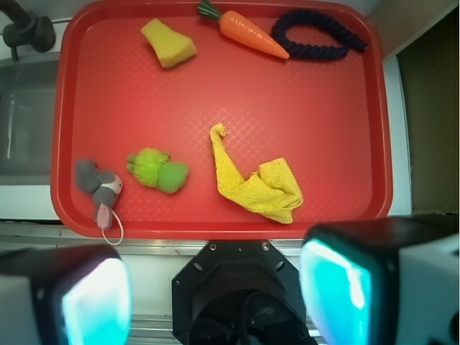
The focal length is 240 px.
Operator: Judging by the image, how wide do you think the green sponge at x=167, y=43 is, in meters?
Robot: 0.039
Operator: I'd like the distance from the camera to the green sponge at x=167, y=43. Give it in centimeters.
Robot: 28.4
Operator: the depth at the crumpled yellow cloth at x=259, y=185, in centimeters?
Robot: 25.1
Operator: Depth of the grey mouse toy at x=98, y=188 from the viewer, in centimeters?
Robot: 26.2
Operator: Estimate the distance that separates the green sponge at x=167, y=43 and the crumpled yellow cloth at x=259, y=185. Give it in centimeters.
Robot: 20.6
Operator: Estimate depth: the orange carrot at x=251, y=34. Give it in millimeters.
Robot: 287
